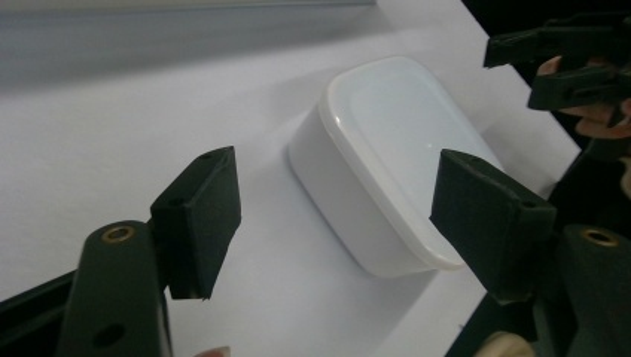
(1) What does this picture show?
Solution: It shows a white lidded container on a white surface, with my dark gripper jaws open near it.
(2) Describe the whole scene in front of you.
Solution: A white plastic container with rounded corners and a closed lid rests on a white surface. My two dark gripper jaws reach in from the lower left and lower right. Another dark gripper-like device and parts of someone's fingers show at the right edge.
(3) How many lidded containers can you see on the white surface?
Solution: Just one.
(4) depth of the container seen at (x=387, y=156)
Solution: 170 millimeters, roughly.
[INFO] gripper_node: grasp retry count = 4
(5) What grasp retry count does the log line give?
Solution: 4 retries
